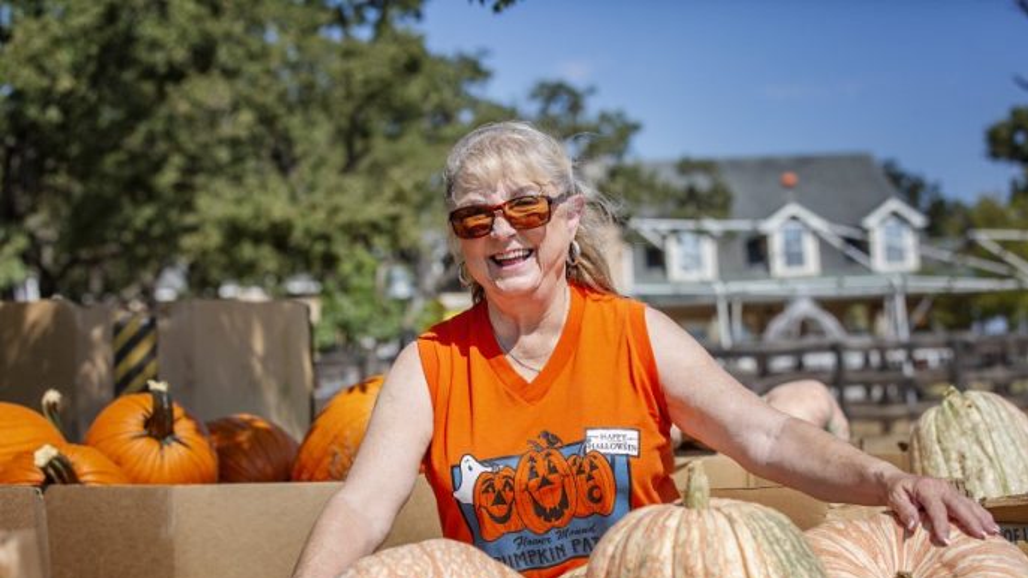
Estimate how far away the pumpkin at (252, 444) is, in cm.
548.0
